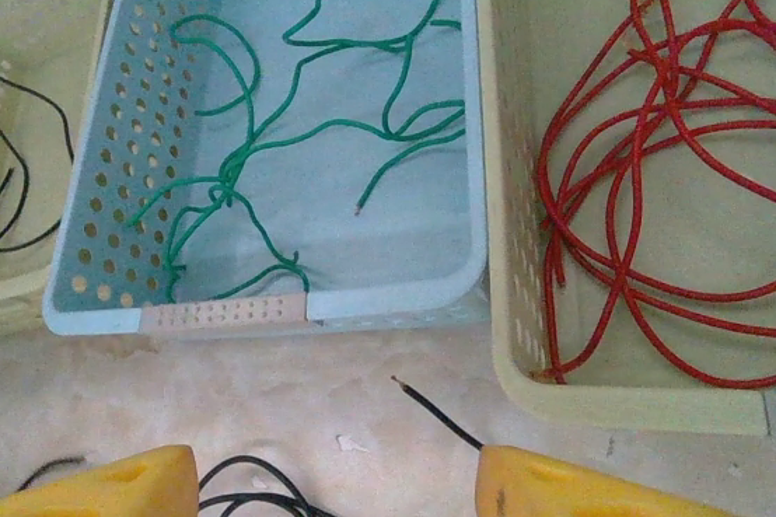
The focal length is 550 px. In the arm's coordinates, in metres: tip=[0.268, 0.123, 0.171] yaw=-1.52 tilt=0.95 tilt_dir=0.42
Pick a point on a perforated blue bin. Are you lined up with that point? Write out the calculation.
Perforated blue bin: pixel (404, 262)
Going straight down, the gripper lands at: (509, 489)
Offset right in the image ~ -0.038 m
Offset up in the image ~ 0.107 m
Image right, in the arm's axes = (cos(yaw), sin(yaw)) = (cos(-1.52), sin(-1.52)) = (0.051, -0.999)
Image up, in the arm's axes = (-sin(yaw), cos(yaw)) = (0.999, 0.051)
Move = offset right * image right + offset up * image up = -0.038 * (0.051, -0.999) + 0.107 * (0.999, 0.051) = (0.105, 0.043) m
Goal = tip + move = (0.268, 0.123) + (0.105, 0.043) = (0.373, 0.166) m
Distance to move = sqrt(0.105**2 + 0.043**2) = 0.113 m
Lined up (within 0.02 m)? 0.113 >= 0.02, so no
